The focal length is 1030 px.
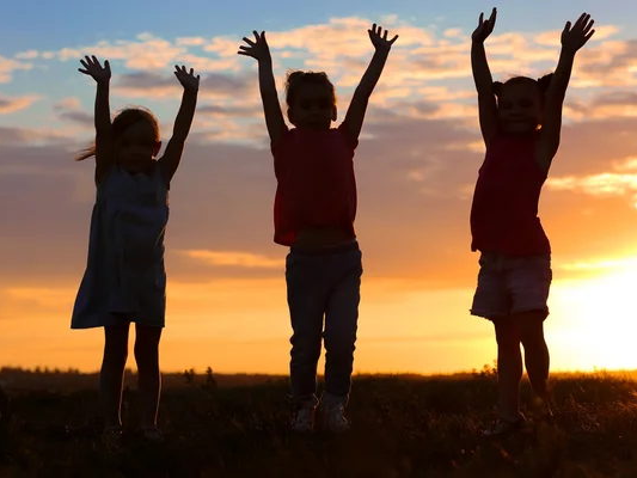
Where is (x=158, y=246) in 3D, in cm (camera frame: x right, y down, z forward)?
(-133, 6, 856)

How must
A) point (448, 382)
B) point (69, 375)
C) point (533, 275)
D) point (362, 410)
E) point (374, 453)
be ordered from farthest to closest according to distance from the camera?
point (69, 375)
point (448, 382)
point (362, 410)
point (533, 275)
point (374, 453)

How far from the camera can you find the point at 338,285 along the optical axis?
8.55m

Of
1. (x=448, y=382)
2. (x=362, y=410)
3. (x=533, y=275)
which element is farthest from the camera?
(x=448, y=382)

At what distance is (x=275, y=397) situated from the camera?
12351 millimetres

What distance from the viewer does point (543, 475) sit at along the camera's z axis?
5262mm

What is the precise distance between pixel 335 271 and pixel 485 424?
1819 millimetres

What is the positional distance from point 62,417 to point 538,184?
6356mm

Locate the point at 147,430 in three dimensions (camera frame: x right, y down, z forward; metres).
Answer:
(-1.36, 1.53, 8.24)

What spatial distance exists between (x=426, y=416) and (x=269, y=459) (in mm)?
2654

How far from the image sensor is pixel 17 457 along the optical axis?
7776 mm

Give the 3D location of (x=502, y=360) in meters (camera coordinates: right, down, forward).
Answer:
(1.47, 0.97, 8.27)

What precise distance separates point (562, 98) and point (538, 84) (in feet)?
1.02

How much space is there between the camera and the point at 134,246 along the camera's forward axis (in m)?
8.41

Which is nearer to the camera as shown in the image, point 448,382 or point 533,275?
point 533,275

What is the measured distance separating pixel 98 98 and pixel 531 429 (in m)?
4.39

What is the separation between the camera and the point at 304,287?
855cm

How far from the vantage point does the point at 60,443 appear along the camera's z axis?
9.03 m

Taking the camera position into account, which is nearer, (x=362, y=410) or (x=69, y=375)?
(x=362, y=410)

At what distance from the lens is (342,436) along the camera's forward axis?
716cm

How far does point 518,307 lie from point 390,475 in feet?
10.8

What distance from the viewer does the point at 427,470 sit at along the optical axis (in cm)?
623

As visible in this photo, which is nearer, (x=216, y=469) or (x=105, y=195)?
(x=216, y=469)
